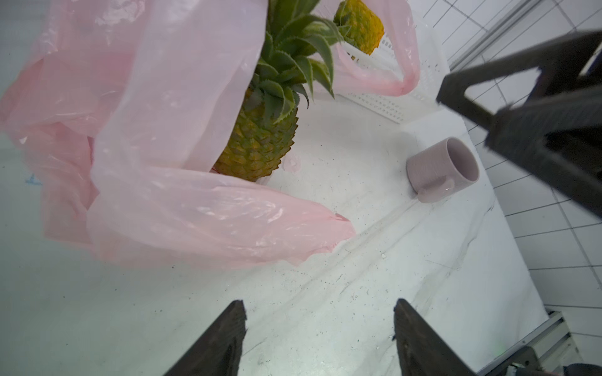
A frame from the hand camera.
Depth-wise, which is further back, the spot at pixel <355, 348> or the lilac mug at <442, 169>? The lilac mug at <442, 169>
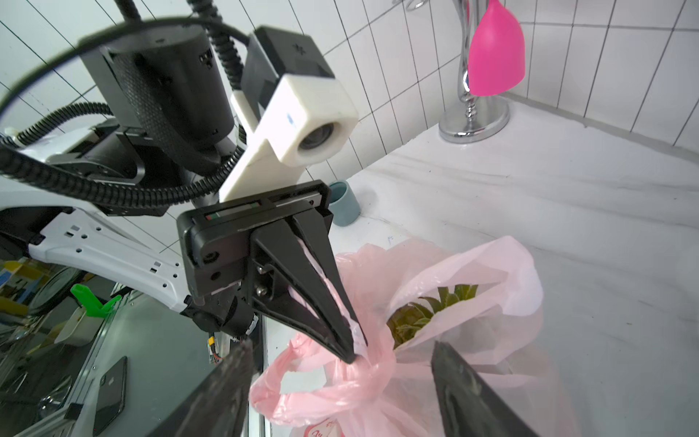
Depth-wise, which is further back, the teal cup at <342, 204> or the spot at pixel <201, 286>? The teal cup at <342, 204>
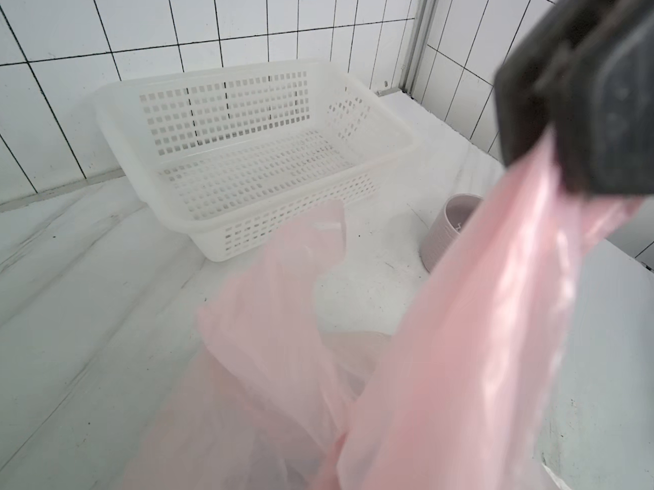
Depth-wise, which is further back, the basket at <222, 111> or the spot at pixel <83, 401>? The basket at <222, 111>
